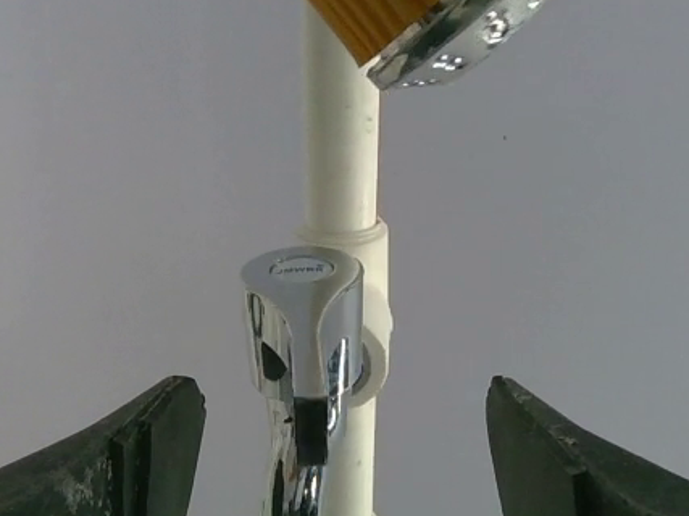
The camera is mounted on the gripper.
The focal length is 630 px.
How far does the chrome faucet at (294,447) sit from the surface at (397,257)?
The distance is about 418 millimeters.
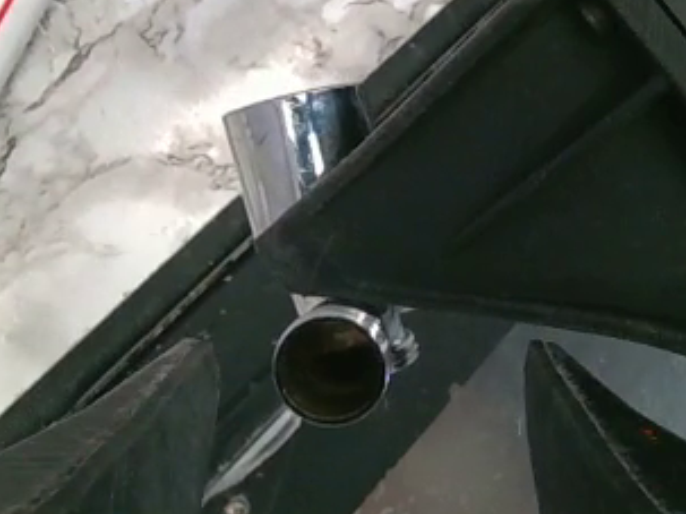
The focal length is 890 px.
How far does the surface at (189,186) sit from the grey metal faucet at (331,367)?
The distance is about 213 millimeters.
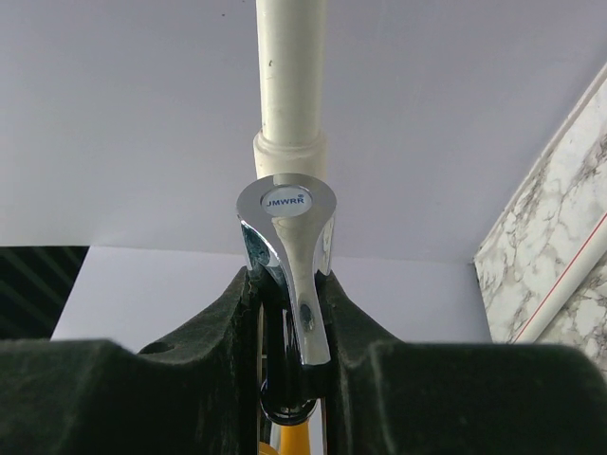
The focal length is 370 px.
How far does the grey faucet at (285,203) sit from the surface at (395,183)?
The distance is about 605 millimeters.
